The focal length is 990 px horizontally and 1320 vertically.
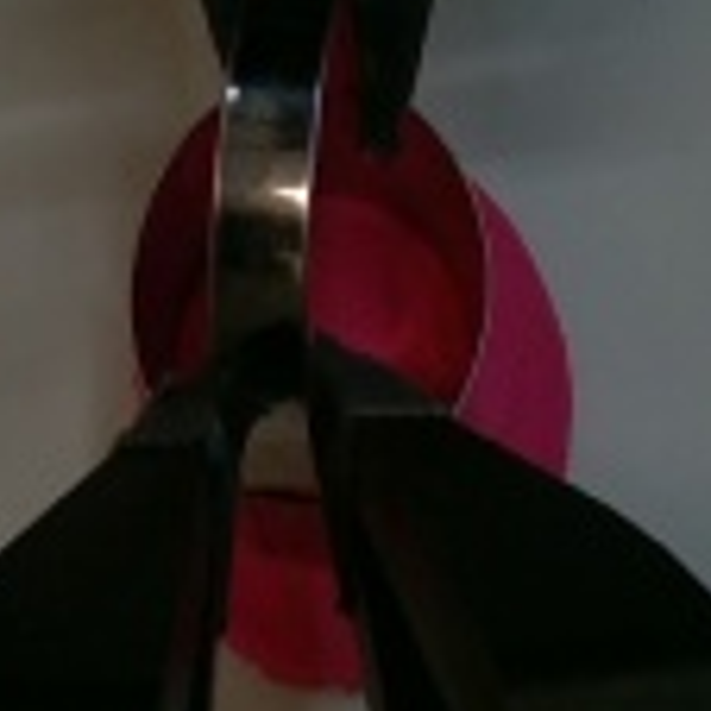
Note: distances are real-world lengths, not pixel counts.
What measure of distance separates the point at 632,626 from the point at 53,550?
0.05 metres

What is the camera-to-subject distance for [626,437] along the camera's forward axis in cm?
17.9

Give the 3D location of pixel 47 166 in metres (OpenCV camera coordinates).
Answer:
(-0.062, -0.028, 0.191)

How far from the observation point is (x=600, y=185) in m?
0.19

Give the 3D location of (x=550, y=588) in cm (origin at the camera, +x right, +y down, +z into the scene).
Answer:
(1.6, 1.4, 8.6)

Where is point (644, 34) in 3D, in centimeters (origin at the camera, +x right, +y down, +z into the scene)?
(5.5, -4.7, 19.8)

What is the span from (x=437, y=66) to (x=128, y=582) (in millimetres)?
130

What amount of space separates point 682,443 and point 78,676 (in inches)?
5.11

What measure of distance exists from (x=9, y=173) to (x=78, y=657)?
13.2cm

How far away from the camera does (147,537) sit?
0.09m

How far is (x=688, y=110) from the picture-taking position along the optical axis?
0.637 ft

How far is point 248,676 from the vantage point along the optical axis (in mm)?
168

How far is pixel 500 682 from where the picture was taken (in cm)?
7.6

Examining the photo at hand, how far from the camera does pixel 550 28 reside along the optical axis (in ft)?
0.65

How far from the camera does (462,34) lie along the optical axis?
19.8 cm

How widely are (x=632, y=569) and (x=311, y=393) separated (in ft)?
0.19

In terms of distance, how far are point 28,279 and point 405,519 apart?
0.11m

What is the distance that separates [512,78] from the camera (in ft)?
0.64
